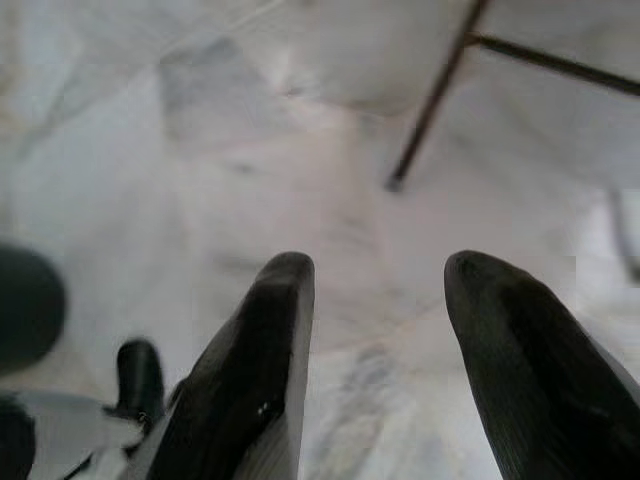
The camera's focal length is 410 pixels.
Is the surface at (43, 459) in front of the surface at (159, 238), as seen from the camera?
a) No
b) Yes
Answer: b) Yes
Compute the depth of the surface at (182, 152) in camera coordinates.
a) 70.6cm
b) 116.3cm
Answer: a) 70.6cm
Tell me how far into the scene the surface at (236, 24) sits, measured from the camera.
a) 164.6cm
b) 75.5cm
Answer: b) 75.5cm
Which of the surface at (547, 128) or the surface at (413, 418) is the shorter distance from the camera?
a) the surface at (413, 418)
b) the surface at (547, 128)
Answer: a) the surface at (413, 418)
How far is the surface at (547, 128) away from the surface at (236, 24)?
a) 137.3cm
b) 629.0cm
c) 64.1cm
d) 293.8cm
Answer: c) 64.1cm
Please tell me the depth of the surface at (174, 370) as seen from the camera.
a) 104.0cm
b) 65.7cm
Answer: b) 65.7cm
